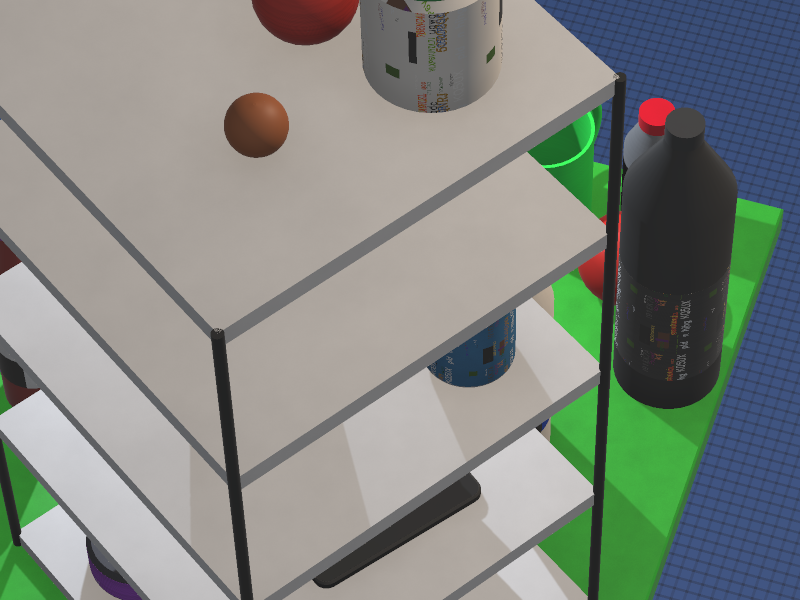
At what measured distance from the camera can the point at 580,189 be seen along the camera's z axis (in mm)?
2692

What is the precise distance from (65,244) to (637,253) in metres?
0.54

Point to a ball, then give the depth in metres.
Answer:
(256, 125), 1.950 metres

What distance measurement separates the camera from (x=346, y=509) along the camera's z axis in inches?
86.50

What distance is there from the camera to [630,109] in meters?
3.81

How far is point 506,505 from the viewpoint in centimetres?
238.2

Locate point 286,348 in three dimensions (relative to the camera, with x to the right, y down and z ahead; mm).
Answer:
(-73, 31, 2086)

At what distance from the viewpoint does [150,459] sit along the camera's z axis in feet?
7.30

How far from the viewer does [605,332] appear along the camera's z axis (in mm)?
2222

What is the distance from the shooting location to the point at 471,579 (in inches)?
92.30

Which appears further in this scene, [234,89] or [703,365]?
[703,365]

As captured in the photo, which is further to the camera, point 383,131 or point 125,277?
point 125,277

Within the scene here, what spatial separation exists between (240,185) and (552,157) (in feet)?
2.73

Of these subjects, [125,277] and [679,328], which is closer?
[125,277]

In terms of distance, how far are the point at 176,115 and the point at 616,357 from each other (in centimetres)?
72.7

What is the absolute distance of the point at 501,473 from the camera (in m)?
2.40

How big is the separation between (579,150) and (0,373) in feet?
1.71

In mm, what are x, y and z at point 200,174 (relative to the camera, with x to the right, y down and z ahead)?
(-122, -77, 1973)
